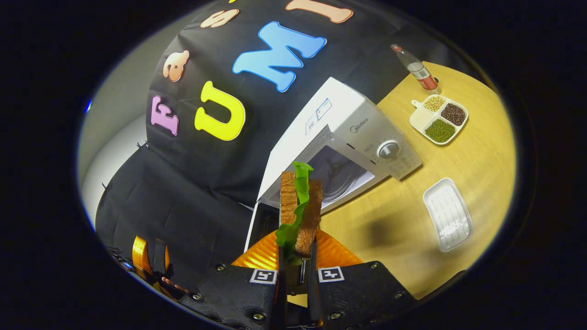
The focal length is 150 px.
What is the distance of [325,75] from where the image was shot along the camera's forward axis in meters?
0.452

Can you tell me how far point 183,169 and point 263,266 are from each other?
3.386ft

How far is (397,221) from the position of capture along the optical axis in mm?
263

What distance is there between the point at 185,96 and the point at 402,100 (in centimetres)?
97.5

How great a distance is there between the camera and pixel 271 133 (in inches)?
25.97

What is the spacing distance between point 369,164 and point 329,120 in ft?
0.488

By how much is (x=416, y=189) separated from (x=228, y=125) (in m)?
0.763

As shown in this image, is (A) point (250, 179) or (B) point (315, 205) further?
(A) point (250, 179)

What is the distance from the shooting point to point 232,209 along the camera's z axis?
0.882 metres

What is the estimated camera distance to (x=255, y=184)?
0.856 meters

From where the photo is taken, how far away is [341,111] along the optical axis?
219 millimetres

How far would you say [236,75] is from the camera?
46.4cm

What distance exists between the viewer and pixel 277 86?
507 millimetres

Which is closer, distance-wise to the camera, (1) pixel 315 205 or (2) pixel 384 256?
(1) pixel 315 205

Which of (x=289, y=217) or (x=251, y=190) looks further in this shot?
(x=251, y=190)

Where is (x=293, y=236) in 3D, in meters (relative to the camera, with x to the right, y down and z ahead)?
(-0.001, 0.061, 0.104)

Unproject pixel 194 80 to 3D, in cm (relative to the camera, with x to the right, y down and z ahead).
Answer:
(-47.9, -47.7, 44.7)

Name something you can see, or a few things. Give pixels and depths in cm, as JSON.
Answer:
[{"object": "open microwave oven", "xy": [348, 151], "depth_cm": 27.2}]
